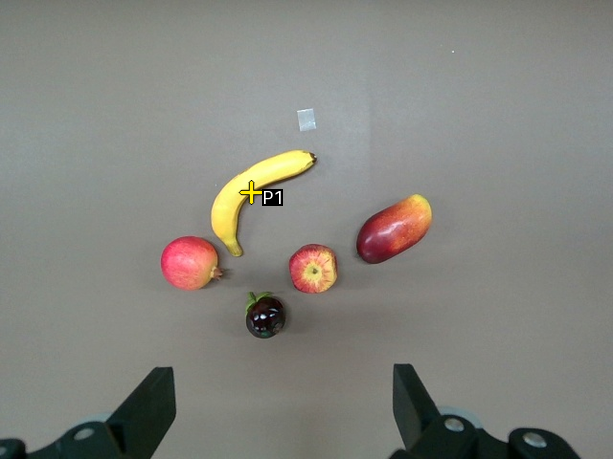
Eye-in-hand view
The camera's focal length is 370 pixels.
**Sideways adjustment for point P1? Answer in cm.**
left 7.4

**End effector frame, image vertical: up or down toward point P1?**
up

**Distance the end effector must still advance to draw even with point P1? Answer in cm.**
37.9

